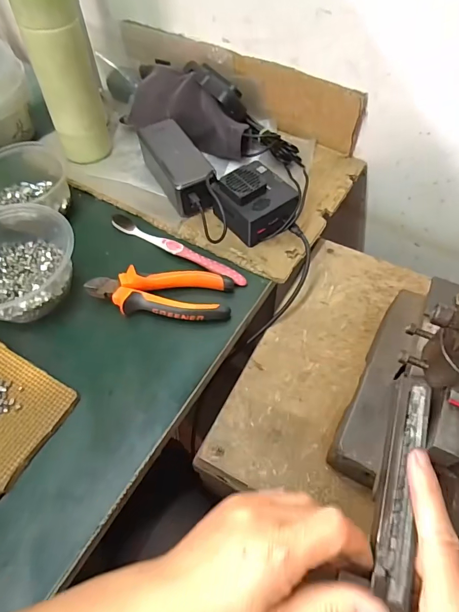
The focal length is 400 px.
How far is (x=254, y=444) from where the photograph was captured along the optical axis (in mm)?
371

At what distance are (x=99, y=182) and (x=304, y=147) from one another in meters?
0.283

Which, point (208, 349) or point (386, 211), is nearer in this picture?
point (208, 349)

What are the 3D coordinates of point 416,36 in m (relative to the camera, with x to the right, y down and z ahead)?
(0.193, -0.279, 0.413)

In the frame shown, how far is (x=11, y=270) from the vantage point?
448 mm

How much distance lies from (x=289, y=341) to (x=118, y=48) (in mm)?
542

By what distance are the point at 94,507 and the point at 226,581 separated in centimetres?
16.4

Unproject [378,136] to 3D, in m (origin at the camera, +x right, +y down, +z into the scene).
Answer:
(0.191, -0.217, 0.511)

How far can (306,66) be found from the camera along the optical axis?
492mm

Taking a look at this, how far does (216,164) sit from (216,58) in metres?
0.144

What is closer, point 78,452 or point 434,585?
point 434,585

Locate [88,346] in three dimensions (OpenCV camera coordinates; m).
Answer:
(-0.145, 0.041, 0.410)

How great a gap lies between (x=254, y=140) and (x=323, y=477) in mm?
420

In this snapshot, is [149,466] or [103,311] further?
[103,311]

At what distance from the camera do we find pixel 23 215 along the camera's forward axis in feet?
1.515

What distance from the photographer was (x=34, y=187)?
1.710 feet

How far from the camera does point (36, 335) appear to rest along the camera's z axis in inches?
16.40

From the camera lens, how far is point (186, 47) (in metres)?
0.561

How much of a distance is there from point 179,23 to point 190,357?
1.545 feet

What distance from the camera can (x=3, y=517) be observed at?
0.324 metres

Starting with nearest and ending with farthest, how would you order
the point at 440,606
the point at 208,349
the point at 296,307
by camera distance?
the point at 440,606, the point at 208,349, the point at 296,307

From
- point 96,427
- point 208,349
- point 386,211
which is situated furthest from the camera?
point 386,211

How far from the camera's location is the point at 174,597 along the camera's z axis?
21.3 cm
